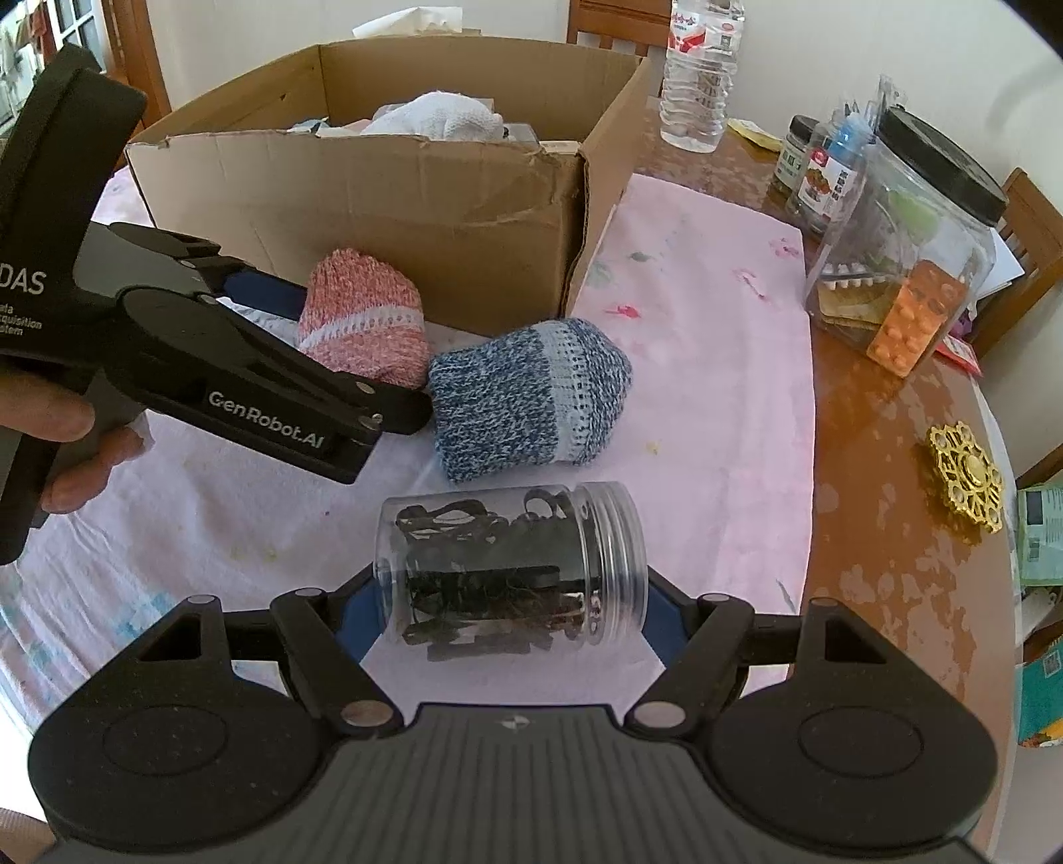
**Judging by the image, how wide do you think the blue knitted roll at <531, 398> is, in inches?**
2.9 inches

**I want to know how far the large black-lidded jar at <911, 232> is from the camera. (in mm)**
185 millimeters

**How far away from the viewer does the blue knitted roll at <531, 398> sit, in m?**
0.173 meters

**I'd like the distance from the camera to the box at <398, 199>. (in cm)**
17.8 centimeters

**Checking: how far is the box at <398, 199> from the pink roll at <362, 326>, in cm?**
5.5 centimeters

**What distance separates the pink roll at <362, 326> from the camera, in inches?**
7.5 inches

